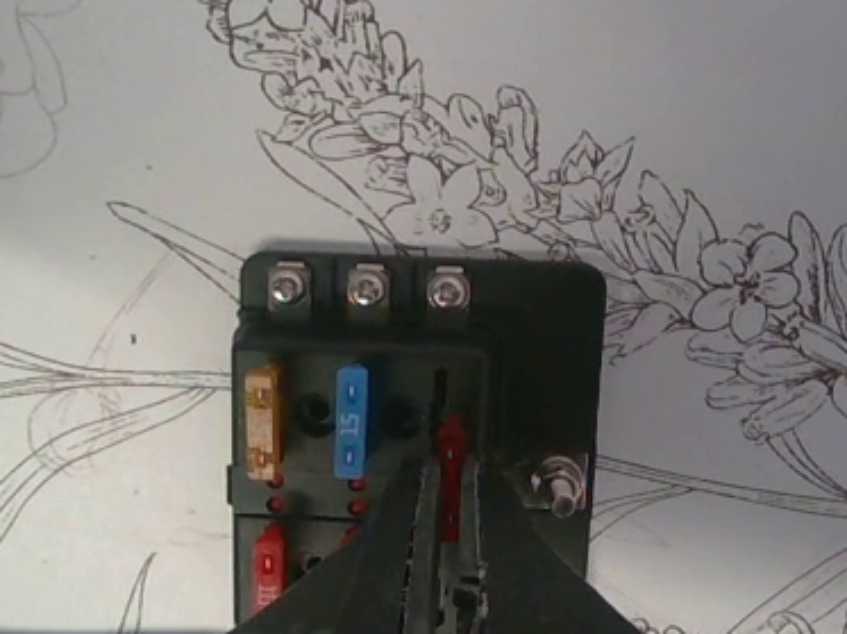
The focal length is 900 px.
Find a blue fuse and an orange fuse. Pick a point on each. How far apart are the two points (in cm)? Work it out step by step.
Blue fuse: at (353, 419), depth ≈ 15.3 cm
Orange fuse: at (264, 419), depth ≈ 15.7 cm
Difference across the image ≈ 1.6 cm
Depth difference = 15.7 − 15.3 = 0.4 cm
Total distance = √(difference across the image² + depth difference²) = √(1.6² + 0.4²) = 1.6 cm
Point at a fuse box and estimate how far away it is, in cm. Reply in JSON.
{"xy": [509, 357], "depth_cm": 17.1}
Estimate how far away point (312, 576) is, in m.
0.091
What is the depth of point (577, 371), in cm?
17.3
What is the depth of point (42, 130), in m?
0.171
